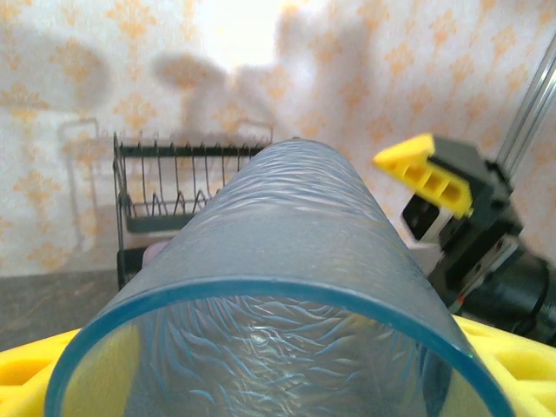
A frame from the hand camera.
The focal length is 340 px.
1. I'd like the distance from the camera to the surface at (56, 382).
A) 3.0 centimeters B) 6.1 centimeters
B
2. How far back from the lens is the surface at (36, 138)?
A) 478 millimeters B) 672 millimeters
A
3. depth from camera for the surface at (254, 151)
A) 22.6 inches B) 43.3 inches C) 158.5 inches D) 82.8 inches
A
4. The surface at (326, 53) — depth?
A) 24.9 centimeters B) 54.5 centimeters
B
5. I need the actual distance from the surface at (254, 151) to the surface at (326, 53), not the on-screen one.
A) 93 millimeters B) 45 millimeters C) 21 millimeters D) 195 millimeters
D
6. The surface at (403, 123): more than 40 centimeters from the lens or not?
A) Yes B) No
A
